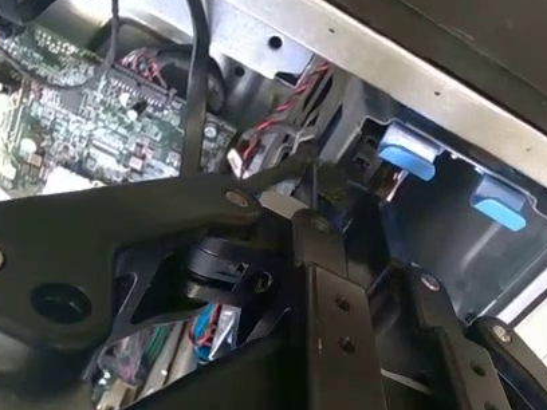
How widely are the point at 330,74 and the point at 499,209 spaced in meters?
0.093

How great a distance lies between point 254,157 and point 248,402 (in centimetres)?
16.9

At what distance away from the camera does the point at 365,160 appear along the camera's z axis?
5.86 inches

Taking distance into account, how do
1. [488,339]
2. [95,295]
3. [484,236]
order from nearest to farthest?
[95,295] < [488,339] < [484,236]

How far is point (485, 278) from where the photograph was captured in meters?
0.179

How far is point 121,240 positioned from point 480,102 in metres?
0.085

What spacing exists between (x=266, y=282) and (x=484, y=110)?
0.064 meters

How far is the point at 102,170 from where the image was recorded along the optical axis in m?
0.315

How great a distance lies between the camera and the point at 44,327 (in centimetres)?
6.6

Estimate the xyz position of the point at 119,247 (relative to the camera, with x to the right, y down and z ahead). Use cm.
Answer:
(-2.3, 0.7, 8.3)

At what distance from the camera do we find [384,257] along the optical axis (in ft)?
0.415

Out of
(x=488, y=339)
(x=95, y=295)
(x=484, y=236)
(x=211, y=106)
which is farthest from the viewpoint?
(x=211, y=106)

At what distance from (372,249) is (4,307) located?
88 millimetres

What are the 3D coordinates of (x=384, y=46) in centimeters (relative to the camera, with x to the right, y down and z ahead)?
(2.4, -3.5, 11.6)

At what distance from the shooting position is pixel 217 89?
0.925 ft

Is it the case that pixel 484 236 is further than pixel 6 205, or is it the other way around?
pixel 484 236

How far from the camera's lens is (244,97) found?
29.5 cm

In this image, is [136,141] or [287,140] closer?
[287,140]

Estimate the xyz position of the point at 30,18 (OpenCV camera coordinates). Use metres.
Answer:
(-0.098, -0.075, 0.227)

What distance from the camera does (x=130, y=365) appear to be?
291mm

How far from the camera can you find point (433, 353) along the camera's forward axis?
0.305ft

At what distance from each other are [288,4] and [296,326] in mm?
68

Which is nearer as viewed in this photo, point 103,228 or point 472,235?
point 103,228
